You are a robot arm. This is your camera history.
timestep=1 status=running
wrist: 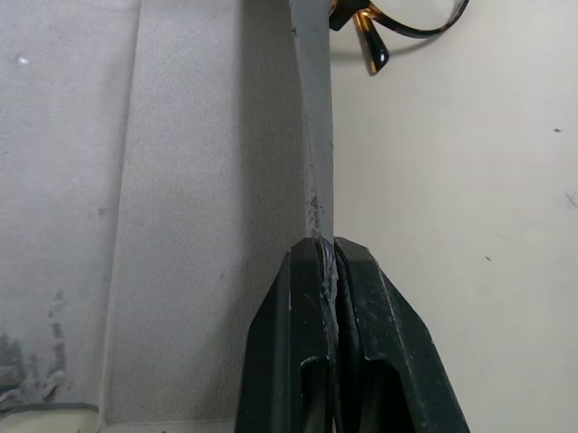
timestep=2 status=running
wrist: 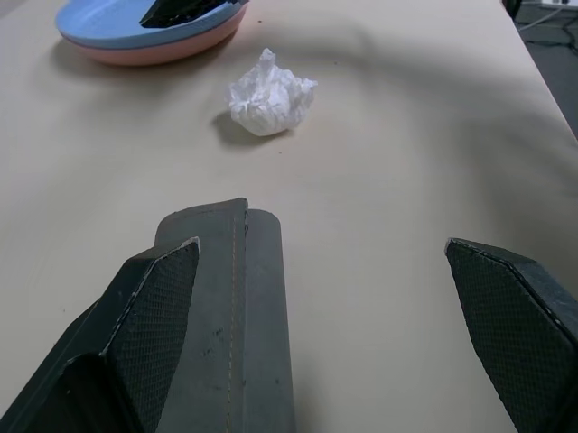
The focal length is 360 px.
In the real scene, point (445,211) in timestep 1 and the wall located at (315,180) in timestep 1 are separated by 4.2 cm, point to point.
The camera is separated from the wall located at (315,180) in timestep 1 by 10.4 cm.
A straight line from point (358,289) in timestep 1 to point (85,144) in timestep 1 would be 10.3 cm long.
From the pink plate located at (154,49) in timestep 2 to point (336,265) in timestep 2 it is 25.8 cm.
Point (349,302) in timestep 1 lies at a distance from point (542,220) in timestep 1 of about 7.8 cm.
